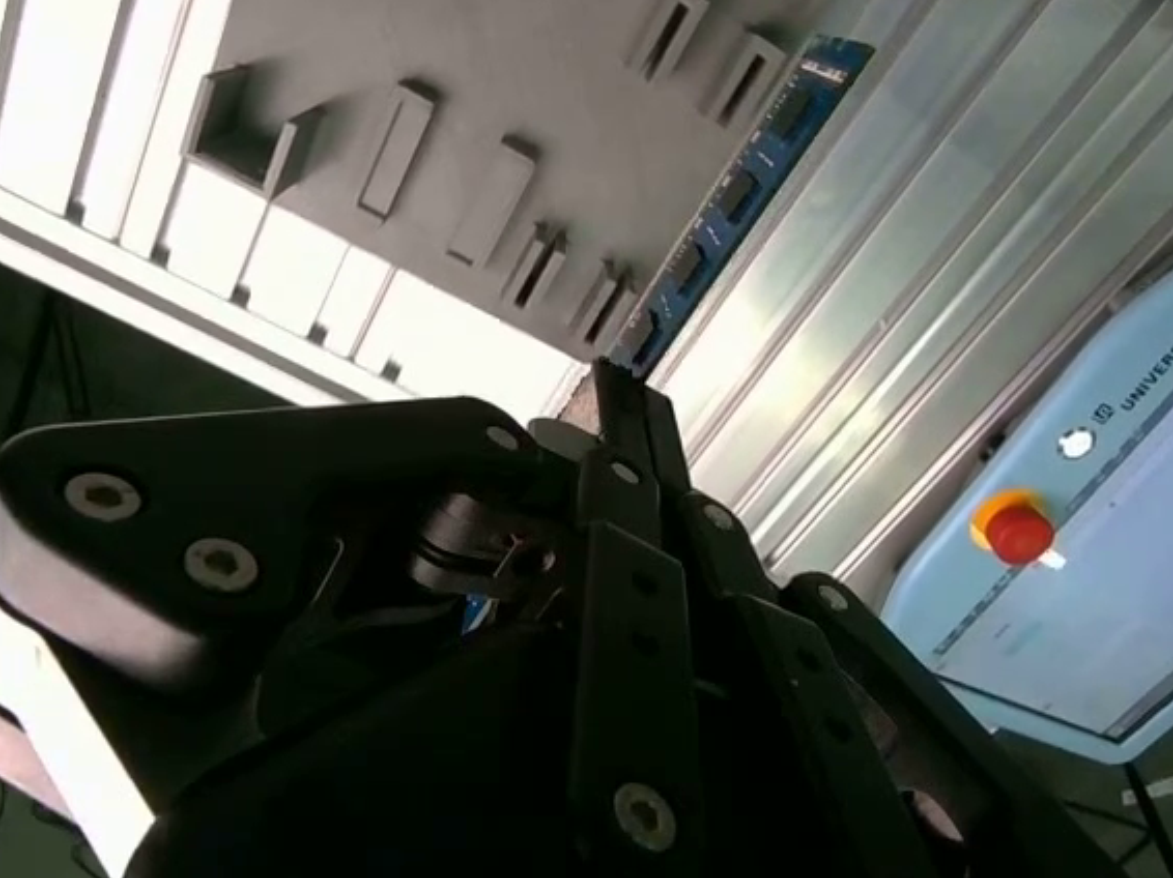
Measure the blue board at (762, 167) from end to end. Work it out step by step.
Physical span ≈ 8.0 cm
Endpoints: (629, 367), (847, 40)
Span in the image = sqrt((847 - 629)^2 + (367 - 40)^2) = 393 px
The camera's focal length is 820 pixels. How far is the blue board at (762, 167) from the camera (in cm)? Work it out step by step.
Distance = focal length * physical span / span in the image = 820 * 8.0 / 393 = 16.7 cm
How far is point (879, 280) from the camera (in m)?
0.386
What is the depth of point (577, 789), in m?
0.065
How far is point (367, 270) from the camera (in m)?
0.385
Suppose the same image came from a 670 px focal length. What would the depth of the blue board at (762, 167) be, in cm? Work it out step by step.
Distance = focal length * physical span / span in the image = 670 * 8.0 / 393 = 13.6 cm
